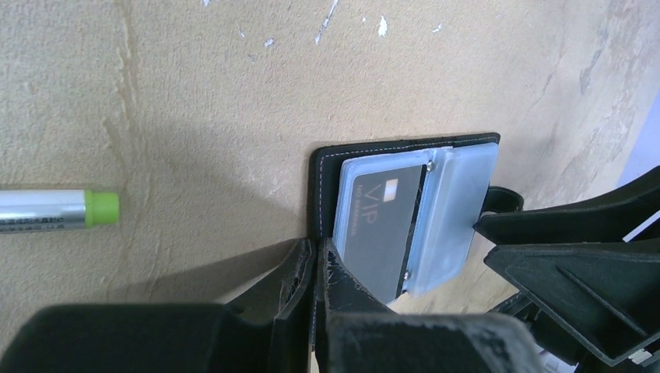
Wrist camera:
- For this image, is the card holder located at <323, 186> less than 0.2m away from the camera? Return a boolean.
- true
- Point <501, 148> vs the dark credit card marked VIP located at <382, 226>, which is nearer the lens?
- the dark credit card marked VIP located at <382, 226>
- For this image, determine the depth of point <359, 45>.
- 0.134m
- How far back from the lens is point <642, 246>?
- 0.168m
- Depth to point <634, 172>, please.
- 0.559m
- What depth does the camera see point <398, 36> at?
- 0.145m
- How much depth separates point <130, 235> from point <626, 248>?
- 0.066m
